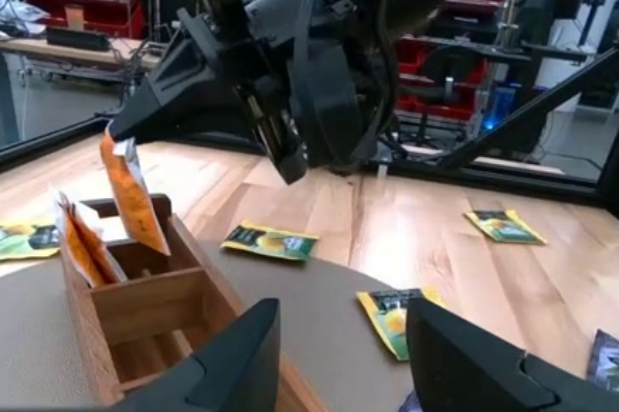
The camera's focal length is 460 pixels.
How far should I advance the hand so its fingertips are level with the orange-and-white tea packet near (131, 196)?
0.154 m more.
